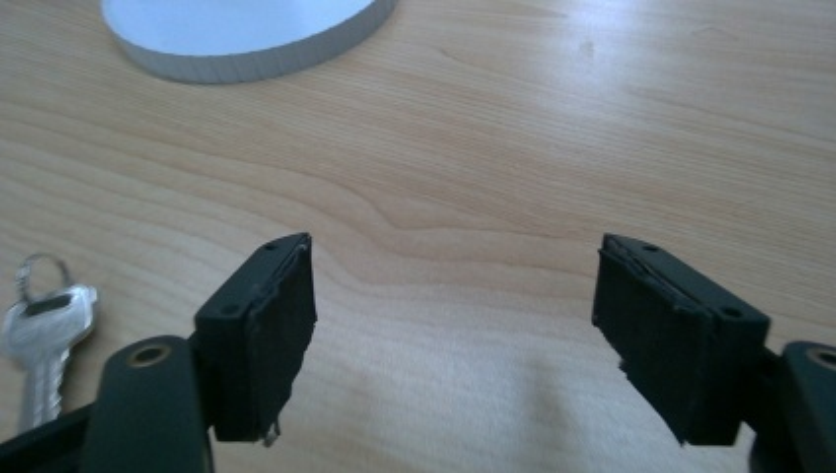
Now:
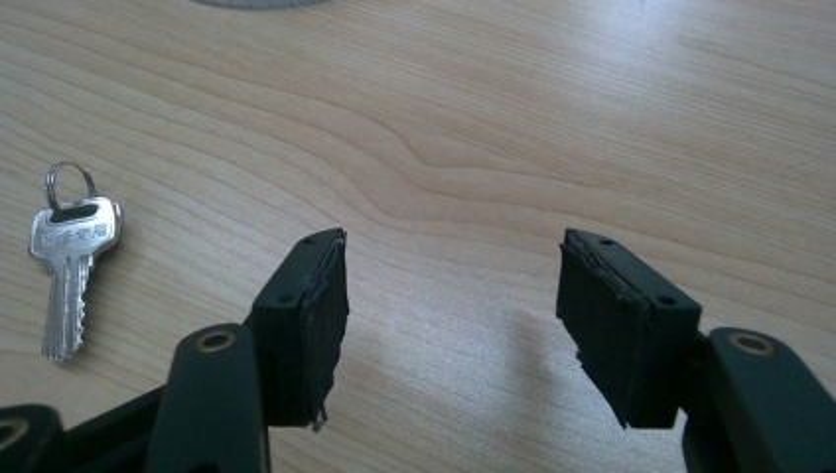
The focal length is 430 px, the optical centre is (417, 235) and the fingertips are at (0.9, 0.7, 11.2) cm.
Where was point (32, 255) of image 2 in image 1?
[7, 353]
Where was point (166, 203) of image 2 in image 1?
[142, 286]
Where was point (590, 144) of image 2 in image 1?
[553, 196]
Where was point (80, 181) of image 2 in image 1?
[55, 272]
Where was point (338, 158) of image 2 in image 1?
[311, 227]
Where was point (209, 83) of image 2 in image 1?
[182, 160]
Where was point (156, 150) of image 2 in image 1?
[131, 232]
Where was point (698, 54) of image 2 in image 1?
[647, 102]
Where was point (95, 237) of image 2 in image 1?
[71, 327]
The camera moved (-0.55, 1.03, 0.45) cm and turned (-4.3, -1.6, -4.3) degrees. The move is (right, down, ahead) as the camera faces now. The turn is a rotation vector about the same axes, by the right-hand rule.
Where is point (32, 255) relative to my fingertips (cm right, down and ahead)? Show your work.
Same point in image 1: (7, 353)
Lens distortion: small
Without the rotation = (7, 353) rotated by (4.3, 1.6, 4.3) degrees = (29, 287)
Disparity in y = 287 - 255 = 32 px
Pixels from centre = 287 - 235 = 52 px
Depth = (focal length × move down - pixels from centre × move ahead) / disparity = (430 × 1.03 - 52 × 0.45) / 32 = (442.9 - 23.4) / 32 = 419.5 / 32 = 13.1 cm
Right of the camera = (x - centre x) × depth / focal length = (32 - 417) × 13.1 / 430 = -11.7 cm
Down from the camera = (y - centre y) × depth / focal length = (255 - 235) × 13.1 / 430 = 0.6 cm
Offset = (right, down, depth) - fingertips = (-11.7, 0.6, 13.1) - (0.9, 0.7, 11.2) = (-12.6, -0.1, 1.9) cm
Would closing now pinch that exact spot? no
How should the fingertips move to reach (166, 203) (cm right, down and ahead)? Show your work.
Same point in image 1: (142, 286)
Lens distortion: small
Without the rotation = (142, 286) rotated by (4.3, 1.6, 4.3) degrees = (158, 233)
Disparity in y = 233 - 203 = 30 px
Pixels from centre = 233 - 235 = -2 px
Depth = (focal length × move down - pixels from centre × move ahead) / disparity = (430 × 1.03 - (-2) × 0.45) / 30 = (442.9 - (-0.9)) / 30 = 443.8 / 30 = 14.8 cm
Right of the camera = (x - centre x) × depth / focal length = (166 - 417) × 14.8 / 430 = -8.6 cm
Down from the camera = (y - centre y) × depth / focal length = (203 - 235) × 14.8 / 430 = -1.1 cm
Offset = (right, down, depth) - fingertips = (-8.6, -1.1, 14.8) - (0.9, 0.7, 11.2) = (-9.5, -1.8, 3.6) cm
Would closing now pinch that exact spot? no
